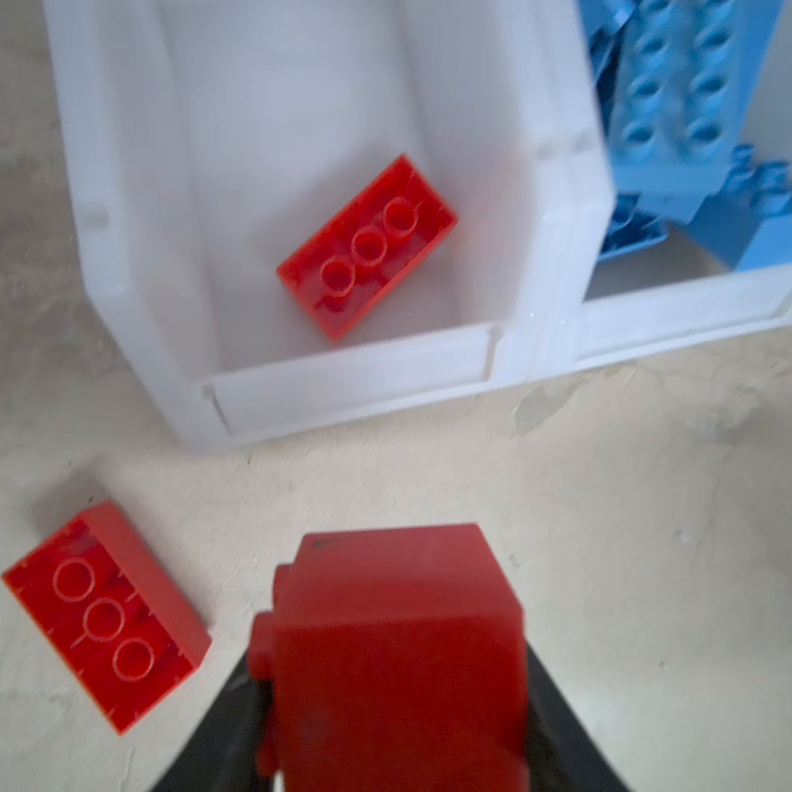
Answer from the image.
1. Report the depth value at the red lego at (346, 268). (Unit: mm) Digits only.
162
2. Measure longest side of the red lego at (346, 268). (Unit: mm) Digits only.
64
